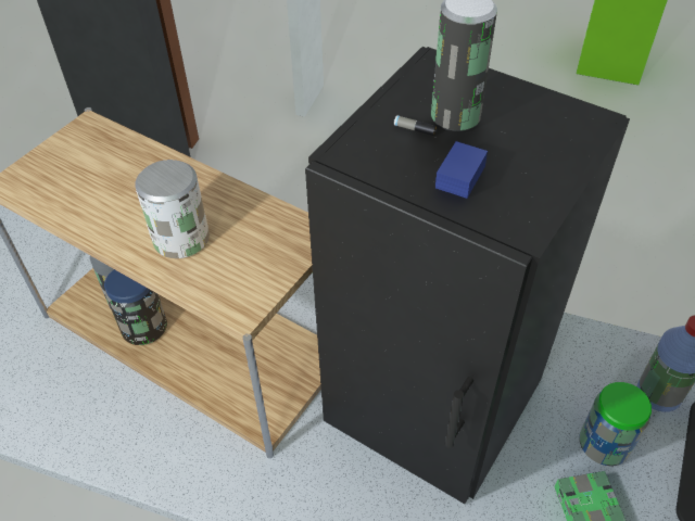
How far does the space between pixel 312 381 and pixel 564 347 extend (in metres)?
0.417

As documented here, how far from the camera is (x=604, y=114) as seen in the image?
2.654ft

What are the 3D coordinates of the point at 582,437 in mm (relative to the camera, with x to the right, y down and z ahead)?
(345, 260, 1104)

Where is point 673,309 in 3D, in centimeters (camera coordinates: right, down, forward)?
(99.0, 15.0, 228.6)

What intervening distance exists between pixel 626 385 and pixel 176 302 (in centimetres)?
62.4

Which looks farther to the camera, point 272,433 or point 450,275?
point 272,433

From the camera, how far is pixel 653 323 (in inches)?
88.67

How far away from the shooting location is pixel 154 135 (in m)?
2.529

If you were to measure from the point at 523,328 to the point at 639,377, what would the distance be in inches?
20.39

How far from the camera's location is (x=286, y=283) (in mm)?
940

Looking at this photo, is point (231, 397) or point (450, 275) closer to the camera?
point (450, 275)

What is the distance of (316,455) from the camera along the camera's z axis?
1.116 meters

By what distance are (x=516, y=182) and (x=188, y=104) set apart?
2.129 metres

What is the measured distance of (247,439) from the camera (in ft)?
3.697

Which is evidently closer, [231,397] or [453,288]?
[453,288]

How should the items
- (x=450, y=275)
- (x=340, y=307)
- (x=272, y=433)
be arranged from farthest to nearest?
(x=272, y=433)
(x=340, y=307)
(x=450, y=275)

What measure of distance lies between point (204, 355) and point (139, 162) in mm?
328

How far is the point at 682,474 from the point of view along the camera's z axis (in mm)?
1080

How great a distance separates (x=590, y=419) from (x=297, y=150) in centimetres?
190.8

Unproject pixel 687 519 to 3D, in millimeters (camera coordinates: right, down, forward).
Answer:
(468, 356, 1037)

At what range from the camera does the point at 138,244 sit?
986 mm

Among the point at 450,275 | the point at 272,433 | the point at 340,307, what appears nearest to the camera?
the point at 450,275

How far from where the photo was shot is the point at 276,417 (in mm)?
1140
